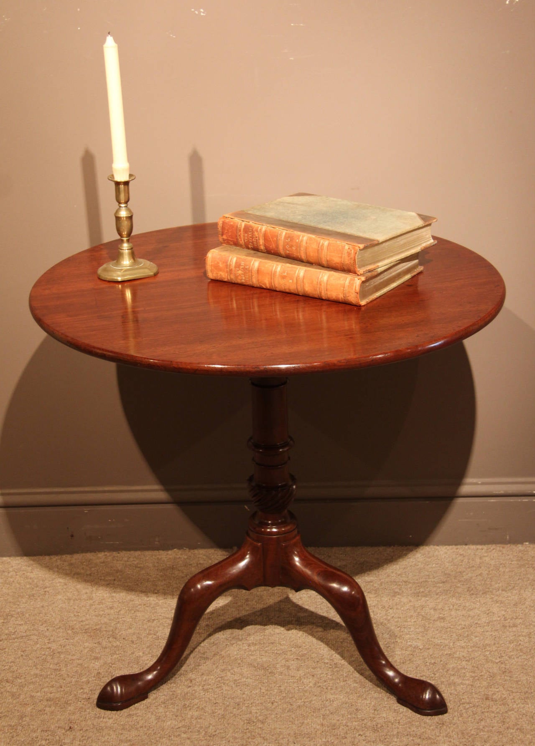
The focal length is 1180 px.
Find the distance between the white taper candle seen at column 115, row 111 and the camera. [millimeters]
The white taper candle seen at column 115, row 111 sits about 1816 mm away.
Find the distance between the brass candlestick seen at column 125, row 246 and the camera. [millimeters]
The brass candlestick seen at column 125, row 246 sits about 1942 mm away.
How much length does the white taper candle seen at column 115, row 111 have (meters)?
I'd guess 0.226 m.
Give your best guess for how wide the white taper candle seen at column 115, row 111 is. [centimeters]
Approximately 1.9 cm.
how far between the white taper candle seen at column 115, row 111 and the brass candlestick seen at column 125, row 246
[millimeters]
Around 232 mm, point to point.
